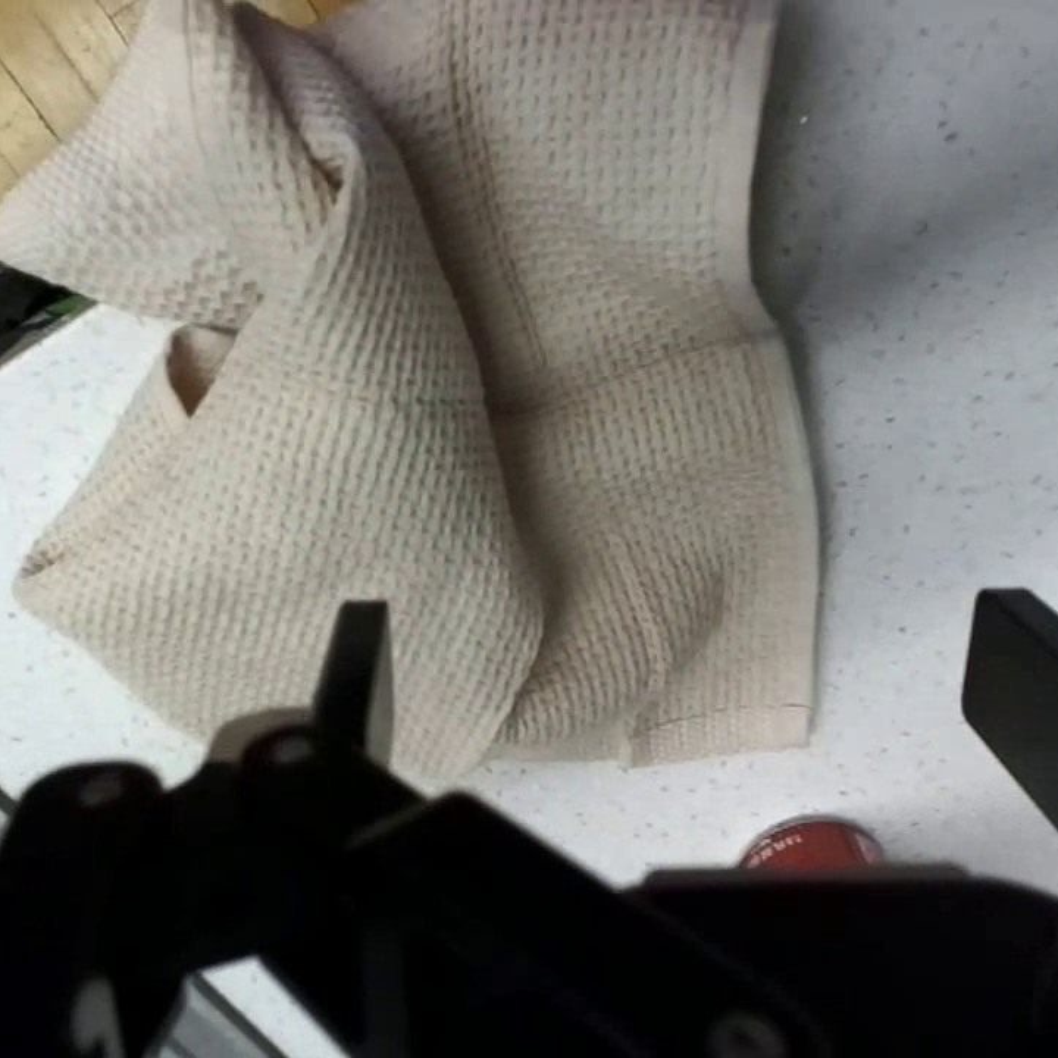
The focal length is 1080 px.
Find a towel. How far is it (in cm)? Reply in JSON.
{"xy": [459, 423], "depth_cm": 26.7}
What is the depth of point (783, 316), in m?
0.30
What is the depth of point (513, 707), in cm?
31.2
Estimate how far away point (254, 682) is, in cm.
31.0
